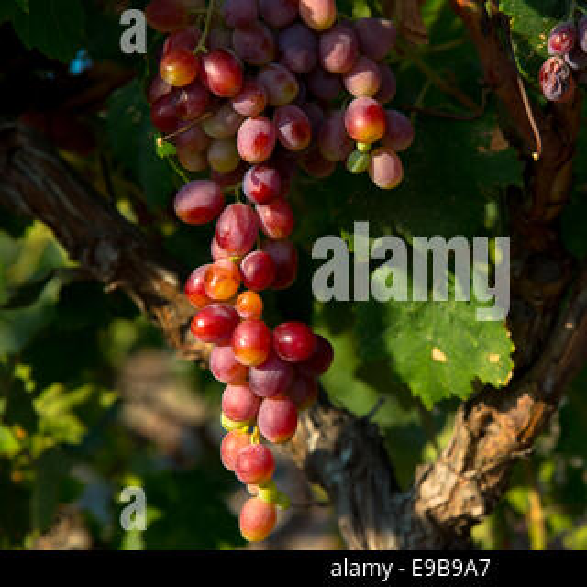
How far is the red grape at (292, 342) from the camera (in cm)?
95.4
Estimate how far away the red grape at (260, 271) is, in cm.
95.9
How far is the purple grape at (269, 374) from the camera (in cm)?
95.4
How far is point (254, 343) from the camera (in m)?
0.944
